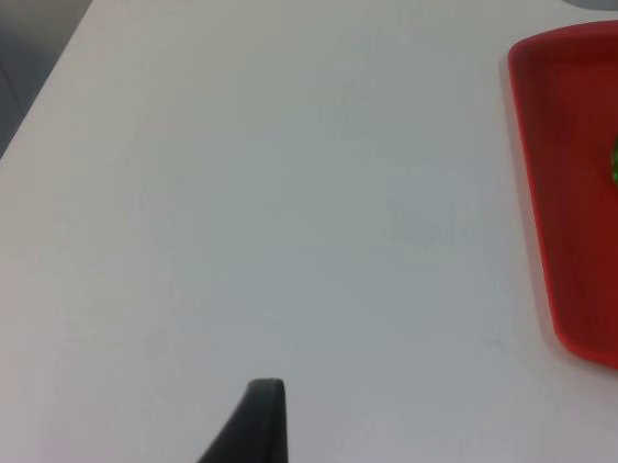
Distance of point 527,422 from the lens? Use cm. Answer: It's 41.0 cm away.
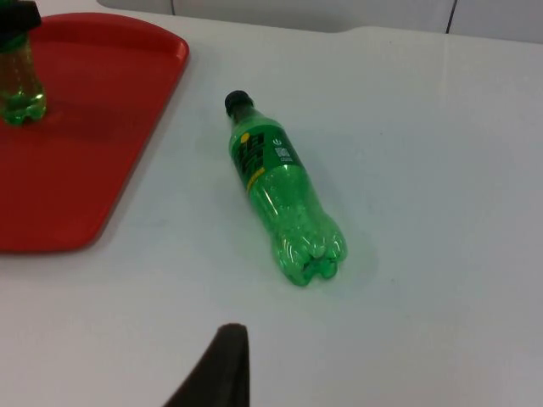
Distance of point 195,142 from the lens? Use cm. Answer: It's 57.9 cm away.
